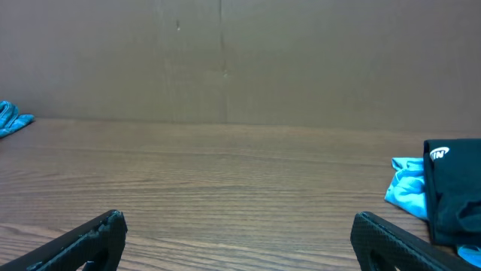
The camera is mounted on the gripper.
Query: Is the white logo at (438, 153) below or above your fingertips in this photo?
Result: above
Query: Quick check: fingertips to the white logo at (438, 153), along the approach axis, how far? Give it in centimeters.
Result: 23.9
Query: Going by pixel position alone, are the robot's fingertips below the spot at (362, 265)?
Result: no
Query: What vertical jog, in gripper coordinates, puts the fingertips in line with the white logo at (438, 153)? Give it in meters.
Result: down 0.099
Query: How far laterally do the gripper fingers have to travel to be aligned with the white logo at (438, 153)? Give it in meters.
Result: right 0.290
